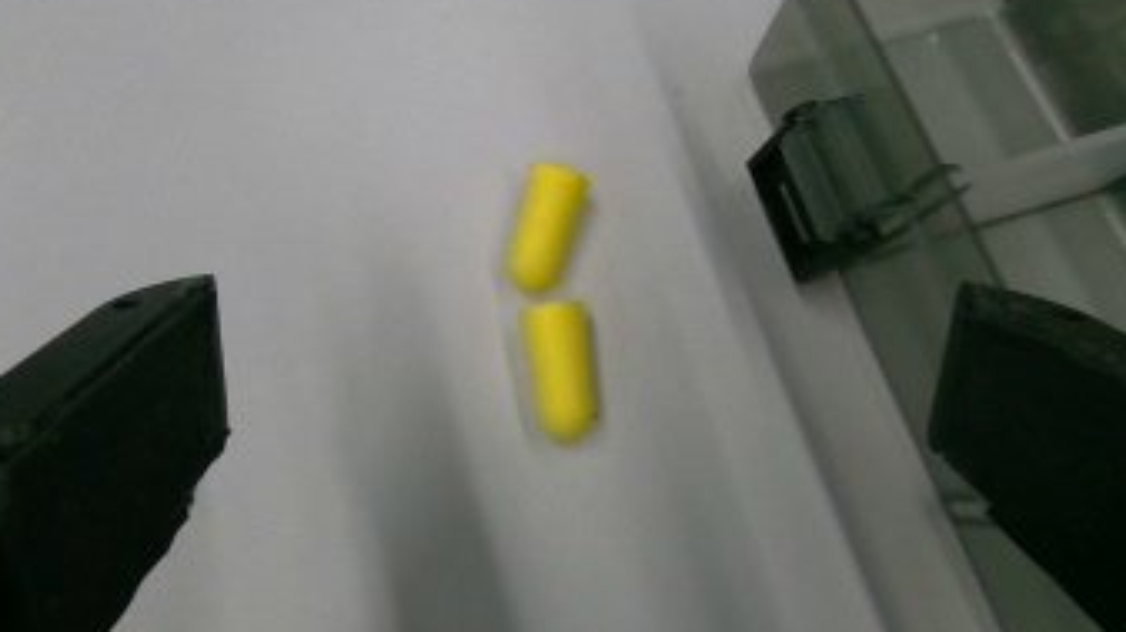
- Can you estimate how long the yellow earplug near (556,185) is? Reply in plain English.
- close to 0.025 m
- What width must the gripper clear to close on the yellow earplug near (556,185)? Reply in plain English.
- 0.012 m, roughly.
